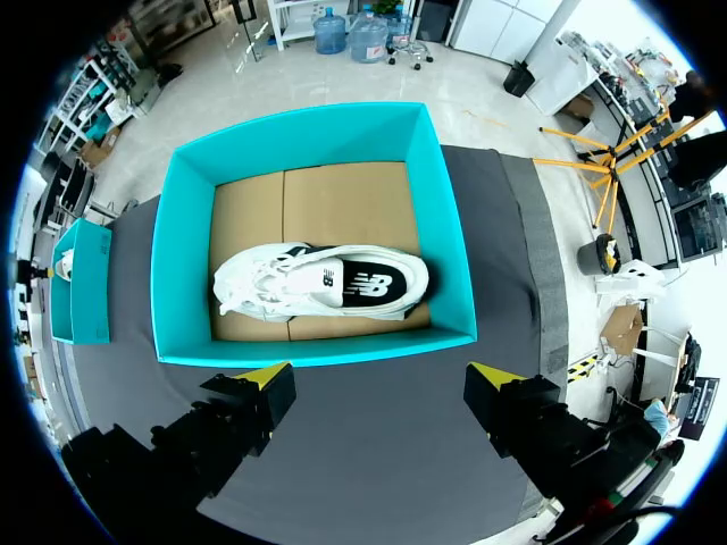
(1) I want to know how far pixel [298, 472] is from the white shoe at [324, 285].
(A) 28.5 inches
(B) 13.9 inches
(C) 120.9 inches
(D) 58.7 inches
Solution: B
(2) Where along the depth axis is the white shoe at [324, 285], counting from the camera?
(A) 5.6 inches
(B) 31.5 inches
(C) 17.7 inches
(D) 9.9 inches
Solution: D
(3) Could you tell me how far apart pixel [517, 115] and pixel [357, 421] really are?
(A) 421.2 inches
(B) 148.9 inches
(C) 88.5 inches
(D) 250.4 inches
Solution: C
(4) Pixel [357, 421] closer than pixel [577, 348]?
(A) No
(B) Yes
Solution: B
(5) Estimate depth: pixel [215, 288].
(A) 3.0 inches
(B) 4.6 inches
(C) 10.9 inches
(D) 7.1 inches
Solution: C
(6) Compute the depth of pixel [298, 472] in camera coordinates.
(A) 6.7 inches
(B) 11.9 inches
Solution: B
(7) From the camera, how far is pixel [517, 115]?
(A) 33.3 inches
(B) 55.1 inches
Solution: B
